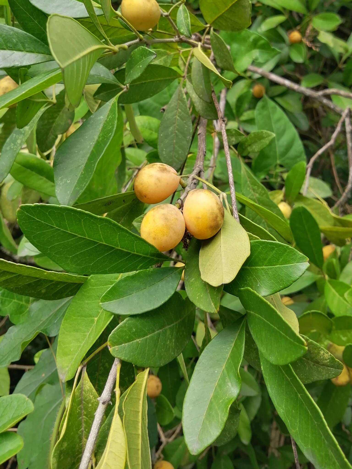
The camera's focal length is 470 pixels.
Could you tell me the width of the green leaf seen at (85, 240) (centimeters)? approx. 3.0 centimeters
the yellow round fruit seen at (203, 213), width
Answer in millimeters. approx. 21 millimeters
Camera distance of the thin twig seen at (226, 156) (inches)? approx. 11.1 inches
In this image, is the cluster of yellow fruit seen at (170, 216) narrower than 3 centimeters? no
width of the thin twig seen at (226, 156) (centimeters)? approx. 0.2 centimeters
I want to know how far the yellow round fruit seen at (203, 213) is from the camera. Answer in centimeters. approx. 24.2 centimeters
